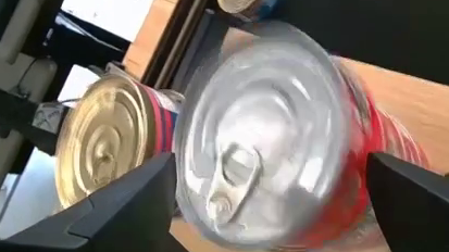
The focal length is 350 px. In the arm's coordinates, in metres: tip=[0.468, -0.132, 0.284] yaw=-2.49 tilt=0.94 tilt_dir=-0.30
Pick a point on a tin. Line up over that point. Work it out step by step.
Tin: at (283, 122)
Spot straight below the gripper: (302, 172)
Gap right in the picture ~ -0.005 m
Gap up in the picture ~ 0.019 m
Picture right, in the arm's axes = (cos(yaw), sin(yaw)) = (cos(-2.49), sin(-2.49)) = (-0.795, -0.606)
Picture up, in the arm's axes = (-sin(yaw), cos(yaw)) = (0.606, -0.795)
Move = gap right * picture right + gap up * picture up = -0.005 * (-0.795, -0.606) + 0.019 * (0.606, -0.795) = (0.015, -0.012) m
Target = tip + move = (0.468, -0.132) + (0.015, -0.012) = (0.483, -0.144) m
Length of the move = sqrt(0.015**2 + (-0.012)**2) = 0.019 m
Lined up to begin with (within 0.02 m)? 0.019 < 0.02, so yes
